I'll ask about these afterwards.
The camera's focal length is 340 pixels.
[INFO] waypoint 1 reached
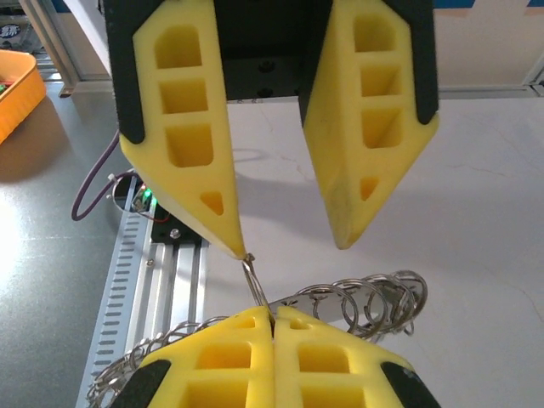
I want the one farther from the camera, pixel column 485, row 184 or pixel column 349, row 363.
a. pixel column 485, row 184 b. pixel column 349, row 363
a.
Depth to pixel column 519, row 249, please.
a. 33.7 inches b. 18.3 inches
b.
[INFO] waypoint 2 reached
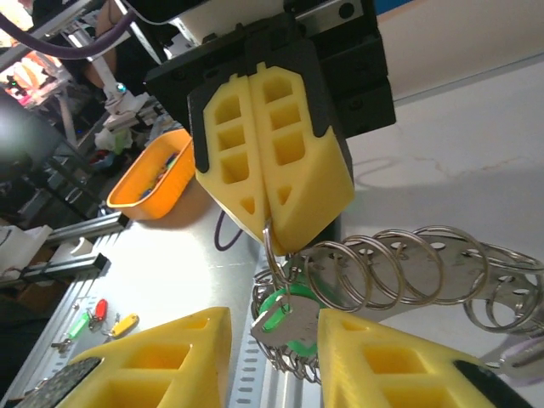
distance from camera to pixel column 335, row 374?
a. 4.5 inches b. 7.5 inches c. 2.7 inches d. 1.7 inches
c.
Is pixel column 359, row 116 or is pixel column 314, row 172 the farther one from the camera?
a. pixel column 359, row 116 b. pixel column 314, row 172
a.
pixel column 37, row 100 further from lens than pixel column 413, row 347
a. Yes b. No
a.
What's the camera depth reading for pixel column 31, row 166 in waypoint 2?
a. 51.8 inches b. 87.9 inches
b.
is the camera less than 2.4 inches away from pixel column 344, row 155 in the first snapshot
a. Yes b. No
b.
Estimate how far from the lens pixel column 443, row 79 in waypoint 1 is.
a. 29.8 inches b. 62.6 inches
a.
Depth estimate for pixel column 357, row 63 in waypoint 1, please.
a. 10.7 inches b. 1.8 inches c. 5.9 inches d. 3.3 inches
d.
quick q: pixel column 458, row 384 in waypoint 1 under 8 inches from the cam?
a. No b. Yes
a.
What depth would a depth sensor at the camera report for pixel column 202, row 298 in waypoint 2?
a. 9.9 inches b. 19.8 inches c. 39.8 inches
b.
